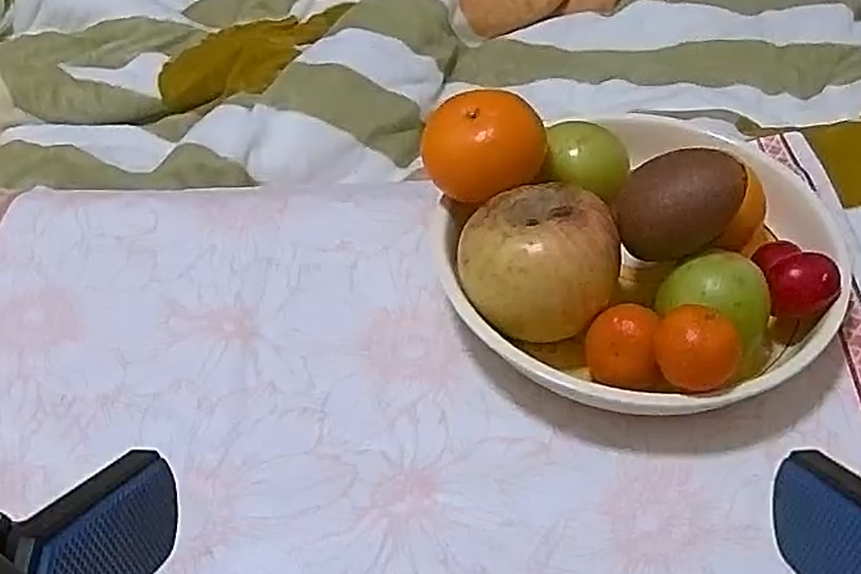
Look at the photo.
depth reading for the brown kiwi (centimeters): 40.9
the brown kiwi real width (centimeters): 5.9
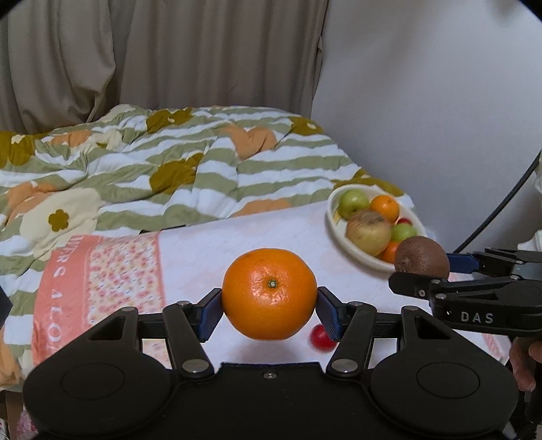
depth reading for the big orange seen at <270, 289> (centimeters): 13.0
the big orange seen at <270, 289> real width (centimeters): 5.3
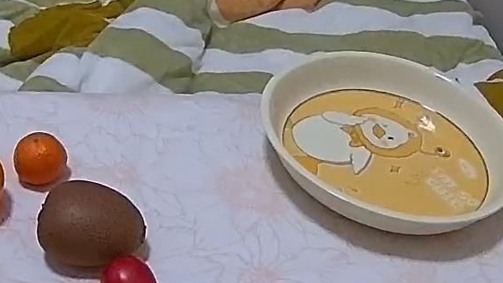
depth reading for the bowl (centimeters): 49.3
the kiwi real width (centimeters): 6.3
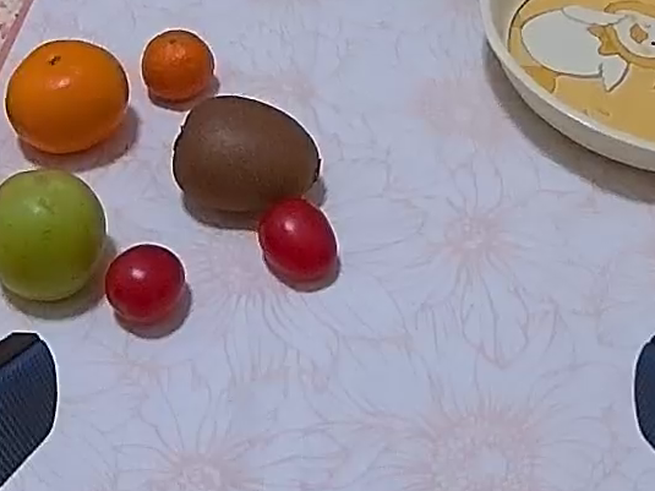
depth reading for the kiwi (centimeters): 38.5
